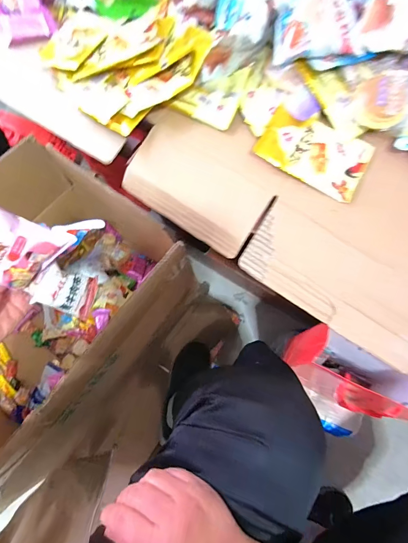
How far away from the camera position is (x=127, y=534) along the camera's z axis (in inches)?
10.19

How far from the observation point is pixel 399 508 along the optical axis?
462mm

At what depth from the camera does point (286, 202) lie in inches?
17.42

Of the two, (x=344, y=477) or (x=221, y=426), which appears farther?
(x=344, y=477)

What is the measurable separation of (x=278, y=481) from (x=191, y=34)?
0.591m

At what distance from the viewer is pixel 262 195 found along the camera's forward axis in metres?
0.449

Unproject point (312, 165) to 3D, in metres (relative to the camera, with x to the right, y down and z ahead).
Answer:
(0.155, -0.151, 0.441)

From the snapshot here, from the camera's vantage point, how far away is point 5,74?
54.4 centimetres

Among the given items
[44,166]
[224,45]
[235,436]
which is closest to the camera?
[235,436]

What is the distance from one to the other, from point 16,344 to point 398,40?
40.52 inches

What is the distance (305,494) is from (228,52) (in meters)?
0.578

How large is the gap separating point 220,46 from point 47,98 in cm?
29.9

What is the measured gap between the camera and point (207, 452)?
31.7 centimetres

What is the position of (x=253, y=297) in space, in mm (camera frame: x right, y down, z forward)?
(144, 75, 903)

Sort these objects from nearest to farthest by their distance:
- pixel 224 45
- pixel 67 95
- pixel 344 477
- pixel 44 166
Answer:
pixel 224 45 < pixel 67 95 < pixel 44 166 < pixel 344 477

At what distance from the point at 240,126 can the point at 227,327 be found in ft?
1.815

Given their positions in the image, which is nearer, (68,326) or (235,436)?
(235,436)

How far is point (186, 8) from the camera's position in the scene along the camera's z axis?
0.487 meters

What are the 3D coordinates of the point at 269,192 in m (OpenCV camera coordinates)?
(0.095, -0.114, 0.446)

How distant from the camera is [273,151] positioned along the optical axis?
443 millimetres

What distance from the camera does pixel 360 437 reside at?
786mm

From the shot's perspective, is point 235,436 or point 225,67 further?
point 225,67

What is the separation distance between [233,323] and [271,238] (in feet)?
1.536
